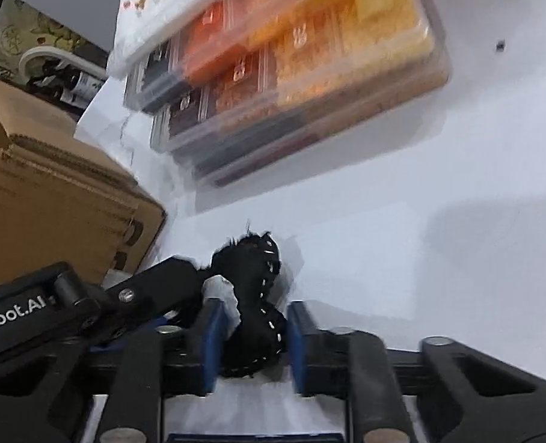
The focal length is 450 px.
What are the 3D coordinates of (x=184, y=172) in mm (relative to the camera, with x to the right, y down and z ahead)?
(-48, -27, 243)

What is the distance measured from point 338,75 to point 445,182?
53 millimetres

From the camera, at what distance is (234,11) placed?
15.9 centimetres

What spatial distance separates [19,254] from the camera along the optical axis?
181mm

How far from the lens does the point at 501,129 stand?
14.2 centimetres

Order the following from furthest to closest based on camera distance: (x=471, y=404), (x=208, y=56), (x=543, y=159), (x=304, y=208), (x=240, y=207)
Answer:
(x=240, y=207), (x=304, y=208), (x=208, y=56), (x=543, y=159), (x=471, y=404)

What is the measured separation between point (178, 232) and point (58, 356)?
0.15 metres

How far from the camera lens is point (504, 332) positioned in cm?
12.3

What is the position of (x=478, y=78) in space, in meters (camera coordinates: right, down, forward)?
(0.079, -0.054, 0.152)

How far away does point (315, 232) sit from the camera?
0.18 meters

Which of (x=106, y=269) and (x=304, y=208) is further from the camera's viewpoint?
(x=106, y=269)

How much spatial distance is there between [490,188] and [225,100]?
4.12 inches

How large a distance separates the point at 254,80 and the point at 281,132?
25 mm

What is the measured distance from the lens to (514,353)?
0.12 meters

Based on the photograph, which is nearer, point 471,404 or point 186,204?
point 471,404

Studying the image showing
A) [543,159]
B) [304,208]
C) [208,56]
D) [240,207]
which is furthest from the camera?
[240,207]

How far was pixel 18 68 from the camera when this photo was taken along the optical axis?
90.7cm

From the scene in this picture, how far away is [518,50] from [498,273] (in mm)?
85

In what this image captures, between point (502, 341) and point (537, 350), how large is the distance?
1.2 cm

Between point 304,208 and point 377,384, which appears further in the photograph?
point 304,208

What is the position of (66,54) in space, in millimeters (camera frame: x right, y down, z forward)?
(-470, -377, 895)

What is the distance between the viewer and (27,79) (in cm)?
93.0

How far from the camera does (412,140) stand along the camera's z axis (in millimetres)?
163
